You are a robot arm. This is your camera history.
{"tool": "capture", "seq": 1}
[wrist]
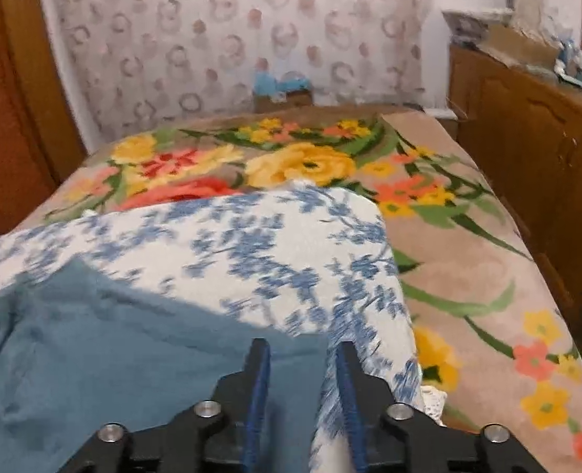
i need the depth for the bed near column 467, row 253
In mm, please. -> The depth is 563 millimeters.
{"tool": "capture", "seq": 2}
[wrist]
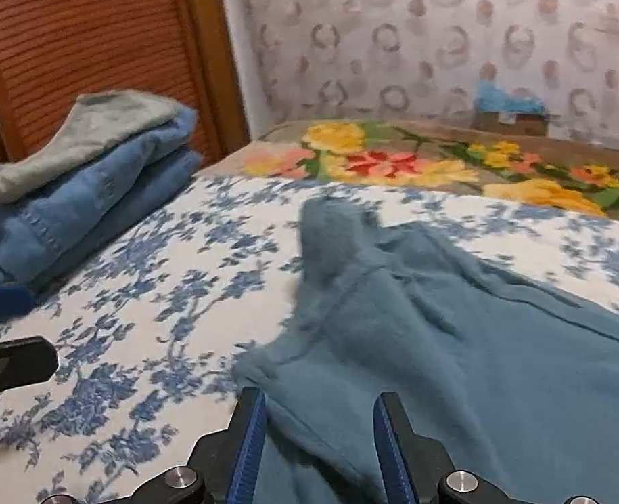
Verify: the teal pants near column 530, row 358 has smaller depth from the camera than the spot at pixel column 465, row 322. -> yes
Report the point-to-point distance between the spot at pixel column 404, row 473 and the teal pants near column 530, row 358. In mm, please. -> The distance is about 153 millimeters.
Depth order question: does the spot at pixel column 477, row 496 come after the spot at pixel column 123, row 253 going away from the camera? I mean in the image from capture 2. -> no
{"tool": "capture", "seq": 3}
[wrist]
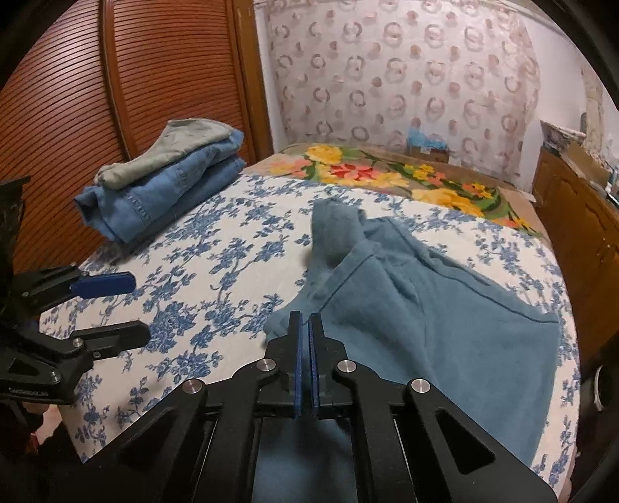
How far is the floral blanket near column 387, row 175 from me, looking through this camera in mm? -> Close to 1036 millimeters.
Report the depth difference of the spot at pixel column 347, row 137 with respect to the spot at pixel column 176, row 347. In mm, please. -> It's 1717 millimeters farther away.
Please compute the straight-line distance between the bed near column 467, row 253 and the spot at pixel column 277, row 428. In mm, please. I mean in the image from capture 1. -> Estimated: 561 millimeters.
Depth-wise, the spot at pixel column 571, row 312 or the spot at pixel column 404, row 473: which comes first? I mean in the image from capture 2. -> The spot at pixel column 404, row 473 is closest.
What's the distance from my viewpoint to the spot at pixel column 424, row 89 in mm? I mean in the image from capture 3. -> I'd estimate 1313 millimeters.
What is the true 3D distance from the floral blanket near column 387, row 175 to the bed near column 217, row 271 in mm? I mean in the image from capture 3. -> Just about 1018 millimeters.
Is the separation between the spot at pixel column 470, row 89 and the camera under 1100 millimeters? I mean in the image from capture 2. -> no
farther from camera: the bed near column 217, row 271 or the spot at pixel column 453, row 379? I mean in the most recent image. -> The bed near column 217, row 271 is the more distant one.
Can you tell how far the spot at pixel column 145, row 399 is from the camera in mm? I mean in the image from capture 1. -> Close to 146 millimeters.
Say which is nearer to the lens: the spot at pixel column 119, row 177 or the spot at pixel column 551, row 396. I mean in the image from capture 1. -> The spot at pixel column 551, row 396 is in front.
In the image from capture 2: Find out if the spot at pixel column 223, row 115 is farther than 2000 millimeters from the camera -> no
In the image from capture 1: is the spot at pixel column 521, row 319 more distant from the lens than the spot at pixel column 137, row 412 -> yes
